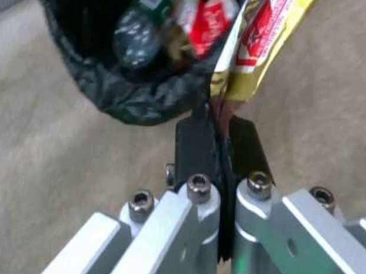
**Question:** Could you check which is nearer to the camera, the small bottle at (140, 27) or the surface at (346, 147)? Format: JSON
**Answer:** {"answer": "small bottle at (140, 27)"}

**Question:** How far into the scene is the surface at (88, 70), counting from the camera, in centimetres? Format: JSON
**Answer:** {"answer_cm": 29.2}

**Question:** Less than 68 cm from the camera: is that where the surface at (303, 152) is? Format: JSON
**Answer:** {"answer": true}

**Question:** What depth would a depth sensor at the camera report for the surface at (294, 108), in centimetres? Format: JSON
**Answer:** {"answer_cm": 49.8}

